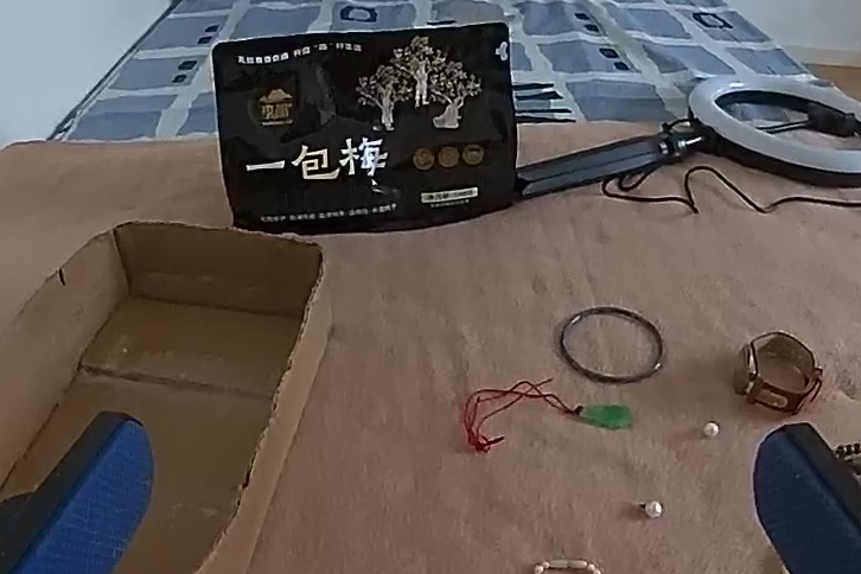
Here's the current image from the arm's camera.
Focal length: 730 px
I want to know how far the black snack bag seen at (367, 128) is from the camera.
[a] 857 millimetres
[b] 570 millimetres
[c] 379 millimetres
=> [b] 570 millimetres
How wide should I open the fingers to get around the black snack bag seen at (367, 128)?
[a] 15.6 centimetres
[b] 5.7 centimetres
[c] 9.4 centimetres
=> [a] 15.6 centimetres
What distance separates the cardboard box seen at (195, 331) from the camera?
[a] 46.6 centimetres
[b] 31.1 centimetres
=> [a] 46.6 centimetres
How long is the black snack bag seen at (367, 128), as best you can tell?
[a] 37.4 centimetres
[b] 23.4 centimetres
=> [b] 23.4 centimetres
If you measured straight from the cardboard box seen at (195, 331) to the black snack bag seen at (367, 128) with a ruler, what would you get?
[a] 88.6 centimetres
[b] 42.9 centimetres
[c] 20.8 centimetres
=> [c] 20.8 centimetres
